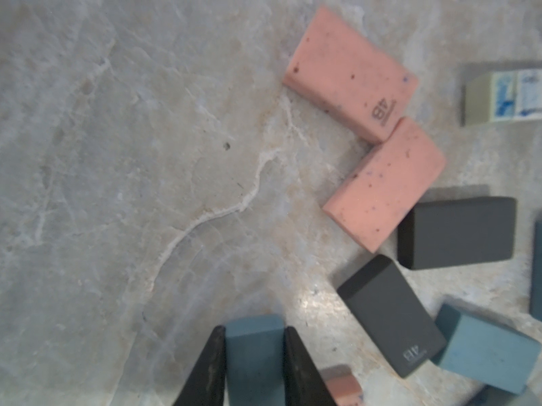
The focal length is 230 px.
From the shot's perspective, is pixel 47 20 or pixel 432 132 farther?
pixel 432 132

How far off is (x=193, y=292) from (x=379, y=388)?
0.318 feet

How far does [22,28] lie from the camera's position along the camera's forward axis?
7.3 centimetres

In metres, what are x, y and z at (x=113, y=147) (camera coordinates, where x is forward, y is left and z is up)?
(0.081, 0.059, 0.019)

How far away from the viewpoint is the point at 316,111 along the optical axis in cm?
9.1

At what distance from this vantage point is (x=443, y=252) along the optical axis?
9.5 centimetres

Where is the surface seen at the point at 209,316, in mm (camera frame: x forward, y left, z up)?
(93, 26, -44)

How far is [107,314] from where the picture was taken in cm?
8.7

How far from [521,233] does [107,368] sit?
0.190 m

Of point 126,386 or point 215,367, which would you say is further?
point 126,386

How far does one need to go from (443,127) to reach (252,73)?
0.266ft

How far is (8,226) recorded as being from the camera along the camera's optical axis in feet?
0.256

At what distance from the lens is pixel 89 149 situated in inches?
3.13

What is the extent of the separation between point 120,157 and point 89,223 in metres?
0.027

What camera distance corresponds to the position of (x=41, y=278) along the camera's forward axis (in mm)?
81

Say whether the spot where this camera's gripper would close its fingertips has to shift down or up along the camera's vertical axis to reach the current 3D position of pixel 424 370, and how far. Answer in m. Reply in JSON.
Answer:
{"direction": "down", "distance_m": 0.023}

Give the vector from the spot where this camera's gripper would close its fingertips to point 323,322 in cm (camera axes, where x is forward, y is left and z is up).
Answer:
(0.7, -2.9, 0.2)

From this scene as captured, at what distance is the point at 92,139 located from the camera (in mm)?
79

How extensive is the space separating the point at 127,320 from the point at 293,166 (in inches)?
3.50

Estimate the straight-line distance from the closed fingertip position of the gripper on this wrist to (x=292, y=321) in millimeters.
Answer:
17

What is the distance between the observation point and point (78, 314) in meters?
0.085

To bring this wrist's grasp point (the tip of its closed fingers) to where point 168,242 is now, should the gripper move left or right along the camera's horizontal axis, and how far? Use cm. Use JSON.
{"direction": "left", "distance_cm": 3.4}

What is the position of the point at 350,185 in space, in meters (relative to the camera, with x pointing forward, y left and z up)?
(0.087, -0.029, 0.006)

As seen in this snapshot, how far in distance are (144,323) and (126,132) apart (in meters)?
0.071
